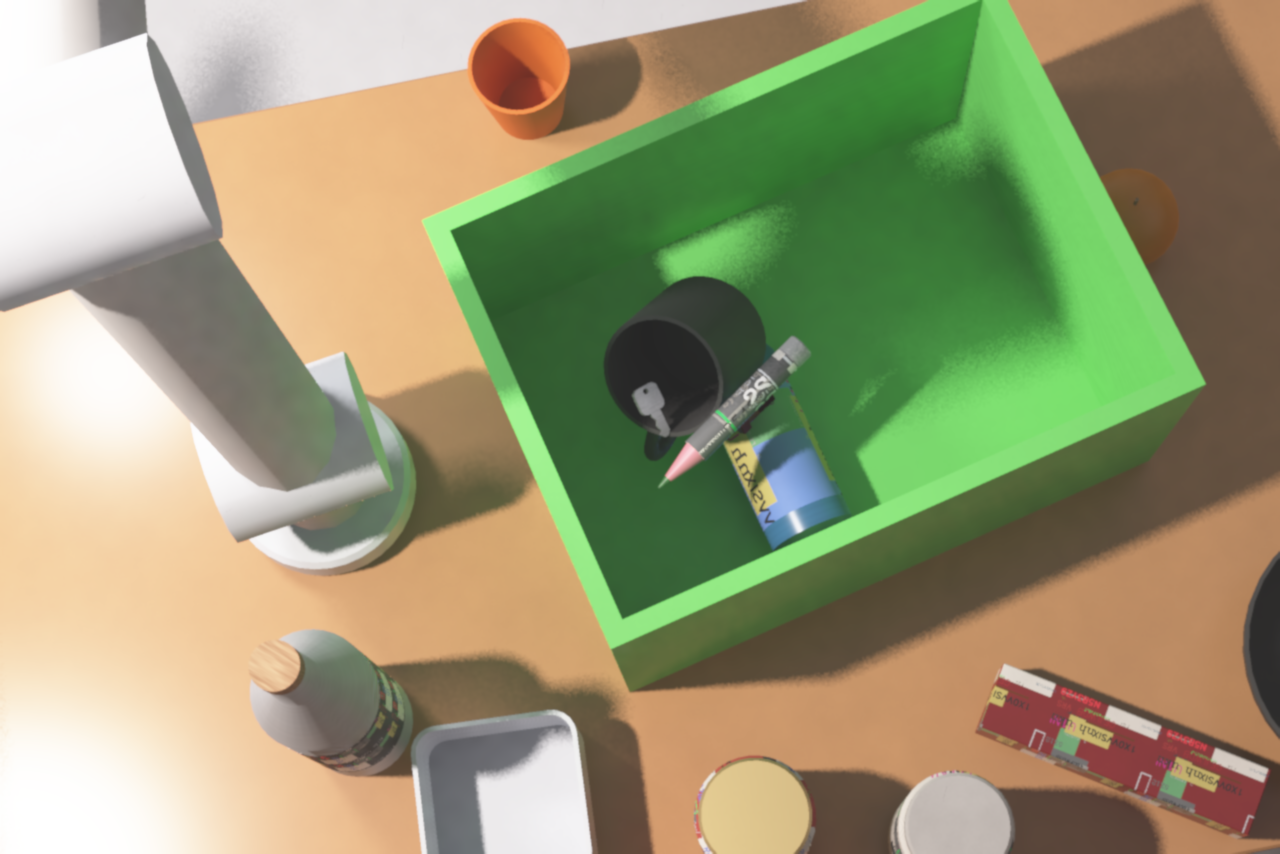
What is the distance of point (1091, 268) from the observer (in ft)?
5.12

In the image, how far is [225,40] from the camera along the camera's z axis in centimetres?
248.4

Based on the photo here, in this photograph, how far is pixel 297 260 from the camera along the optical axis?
5.739ft

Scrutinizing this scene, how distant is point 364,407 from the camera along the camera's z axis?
5.209 ft

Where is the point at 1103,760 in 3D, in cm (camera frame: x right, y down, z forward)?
(31.0, 22.3, 159.9)

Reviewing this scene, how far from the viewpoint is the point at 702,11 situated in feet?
8.09

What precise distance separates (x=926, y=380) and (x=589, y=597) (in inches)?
14.37

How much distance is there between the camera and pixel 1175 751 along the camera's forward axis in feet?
5.24

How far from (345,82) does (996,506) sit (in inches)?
43.92

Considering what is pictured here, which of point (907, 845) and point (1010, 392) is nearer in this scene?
point (907, 845)

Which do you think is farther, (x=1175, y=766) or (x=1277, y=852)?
(x=1277, y=852)

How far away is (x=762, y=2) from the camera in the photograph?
8.087ft

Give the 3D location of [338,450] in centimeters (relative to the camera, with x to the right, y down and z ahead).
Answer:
(-19.4, 1.5, 153.7)

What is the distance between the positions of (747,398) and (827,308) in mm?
186

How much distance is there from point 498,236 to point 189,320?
384 mm

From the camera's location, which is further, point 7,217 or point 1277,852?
point 1277,852

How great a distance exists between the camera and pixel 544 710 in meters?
1.67

